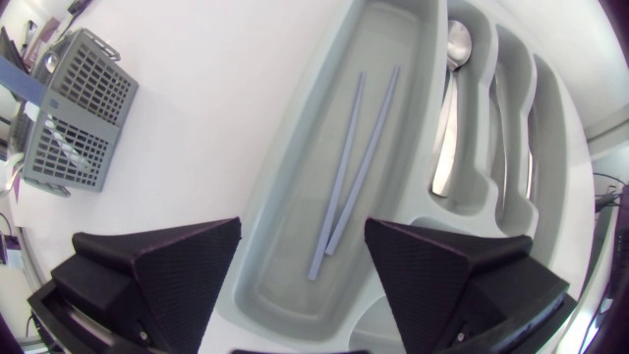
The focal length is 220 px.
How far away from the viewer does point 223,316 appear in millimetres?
122

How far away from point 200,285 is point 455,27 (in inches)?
11.65

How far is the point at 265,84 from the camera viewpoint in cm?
19.1

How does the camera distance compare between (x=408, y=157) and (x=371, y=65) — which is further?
(x=371, y=65)

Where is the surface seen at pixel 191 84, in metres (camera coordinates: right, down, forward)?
(-0.117, -0.084, 0.197)

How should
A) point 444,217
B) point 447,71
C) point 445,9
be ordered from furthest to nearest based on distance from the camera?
point 447,71, point 445,9, point 444,217

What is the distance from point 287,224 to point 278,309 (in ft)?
0.225

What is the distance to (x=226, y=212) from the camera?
0.168m

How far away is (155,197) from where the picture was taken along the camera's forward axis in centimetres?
17.5

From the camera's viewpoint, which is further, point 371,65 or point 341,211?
point 371,65

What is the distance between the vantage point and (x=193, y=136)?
18.4 centimetres

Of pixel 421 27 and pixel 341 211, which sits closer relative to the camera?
pixel 341 211

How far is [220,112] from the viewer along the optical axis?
0.615ft

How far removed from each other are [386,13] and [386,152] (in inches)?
6.71

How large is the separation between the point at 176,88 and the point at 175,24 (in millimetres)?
127

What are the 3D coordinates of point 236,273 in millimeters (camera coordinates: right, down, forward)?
(-43, 67, 124)

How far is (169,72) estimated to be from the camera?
20.4 centimetres

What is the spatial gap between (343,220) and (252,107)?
0.395ft

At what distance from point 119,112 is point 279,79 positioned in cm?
18.6

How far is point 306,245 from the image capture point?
15.8 centimetres

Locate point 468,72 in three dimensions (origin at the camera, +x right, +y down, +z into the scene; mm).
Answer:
(172, -99, 175)

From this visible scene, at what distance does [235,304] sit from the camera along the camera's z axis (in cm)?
12.2

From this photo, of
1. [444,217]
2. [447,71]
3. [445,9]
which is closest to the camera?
[444,217]
